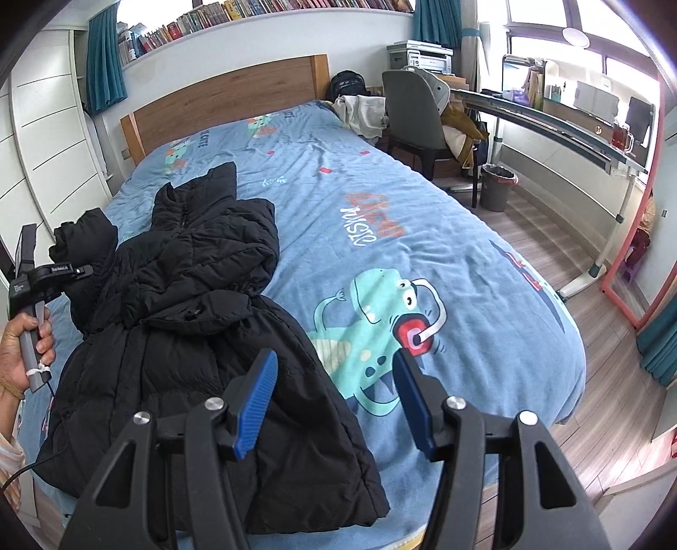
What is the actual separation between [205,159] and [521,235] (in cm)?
184.8

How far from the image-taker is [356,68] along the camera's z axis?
1392mm

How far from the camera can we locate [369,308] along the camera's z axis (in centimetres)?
37.3

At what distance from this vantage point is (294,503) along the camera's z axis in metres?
0.166

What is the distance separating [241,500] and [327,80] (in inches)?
79.74

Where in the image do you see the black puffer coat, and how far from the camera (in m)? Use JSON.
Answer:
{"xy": [190, 321], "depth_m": 0.299}

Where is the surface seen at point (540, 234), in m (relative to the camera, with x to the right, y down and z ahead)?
(1.303, -0.327, 1.247)

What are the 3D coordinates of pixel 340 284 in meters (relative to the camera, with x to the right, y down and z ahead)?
(0.009, -0.002, 0.410)

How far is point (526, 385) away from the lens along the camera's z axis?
0.847 ft

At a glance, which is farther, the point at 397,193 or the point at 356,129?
the point at 356,129

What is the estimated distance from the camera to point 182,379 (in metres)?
0.262

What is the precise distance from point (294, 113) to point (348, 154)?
78.5cm

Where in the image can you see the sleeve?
[84,240]

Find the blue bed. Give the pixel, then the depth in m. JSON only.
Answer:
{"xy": [466, 262], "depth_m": 0.422}

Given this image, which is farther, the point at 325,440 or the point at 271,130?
the point at 271,130

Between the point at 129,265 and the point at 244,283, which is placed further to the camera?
the point at 129,265

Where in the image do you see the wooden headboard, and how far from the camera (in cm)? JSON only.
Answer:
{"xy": [224, 102], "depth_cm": 132.8}

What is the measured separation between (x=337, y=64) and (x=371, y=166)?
1.316 metres

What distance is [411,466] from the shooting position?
9.14 inches

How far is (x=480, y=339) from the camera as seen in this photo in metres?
0.317

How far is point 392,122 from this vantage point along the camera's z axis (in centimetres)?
126.5
